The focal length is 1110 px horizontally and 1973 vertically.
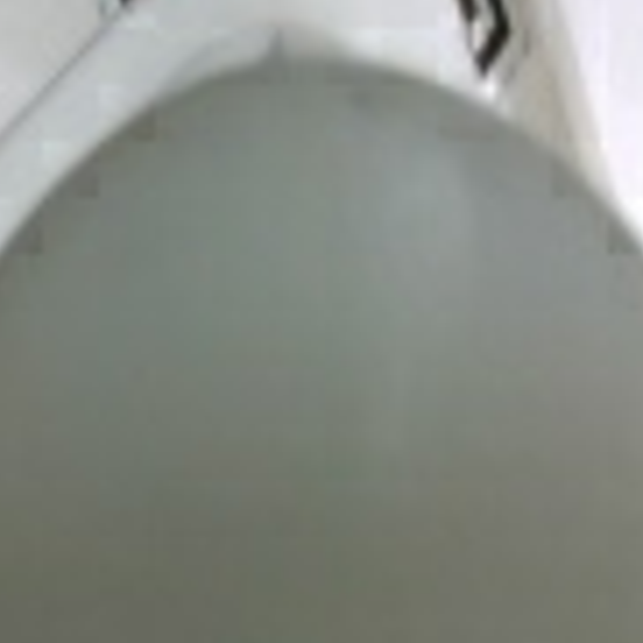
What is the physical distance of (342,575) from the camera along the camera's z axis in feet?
0.223

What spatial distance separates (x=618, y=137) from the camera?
0.172m

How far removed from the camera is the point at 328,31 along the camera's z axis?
0.132m

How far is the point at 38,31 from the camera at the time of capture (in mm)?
179

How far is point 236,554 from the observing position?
68 mm

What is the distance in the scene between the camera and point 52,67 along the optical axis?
179mm
